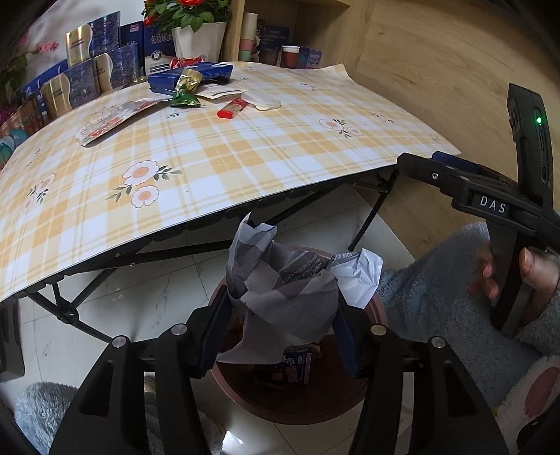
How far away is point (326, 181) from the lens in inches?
7.97

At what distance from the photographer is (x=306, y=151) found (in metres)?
0.228

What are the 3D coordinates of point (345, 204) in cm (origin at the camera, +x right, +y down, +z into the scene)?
(30.2, -12.7, 93.0)

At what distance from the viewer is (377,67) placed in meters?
0.602

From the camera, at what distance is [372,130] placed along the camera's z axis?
0.317m

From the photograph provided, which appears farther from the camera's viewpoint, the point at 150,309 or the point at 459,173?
the point at 150,309

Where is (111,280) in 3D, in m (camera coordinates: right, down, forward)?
(-0.572, 0.161, 0.560)

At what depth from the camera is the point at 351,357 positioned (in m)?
0.067

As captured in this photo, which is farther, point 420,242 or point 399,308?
point 420,242

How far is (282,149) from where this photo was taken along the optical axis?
0.223m

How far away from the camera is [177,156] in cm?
19.3

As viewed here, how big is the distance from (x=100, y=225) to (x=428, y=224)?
91.9cm

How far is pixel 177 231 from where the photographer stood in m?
0.150

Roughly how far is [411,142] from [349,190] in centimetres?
66.8

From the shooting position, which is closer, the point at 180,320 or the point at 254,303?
the point at 254,303

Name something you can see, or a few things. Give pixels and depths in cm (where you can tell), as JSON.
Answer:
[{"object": "pale tiled floor", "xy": [123, 308], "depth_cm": 51.6}, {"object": "fluffy grey-blue sleeve", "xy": [438, 298], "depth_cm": 22.2}, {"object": "crumpled grey-and-white paper wad", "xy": [291, 280]}, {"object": "brown trash bin", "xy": [327, 392]}]

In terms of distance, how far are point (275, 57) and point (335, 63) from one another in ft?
0.812

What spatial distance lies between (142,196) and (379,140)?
0.334m
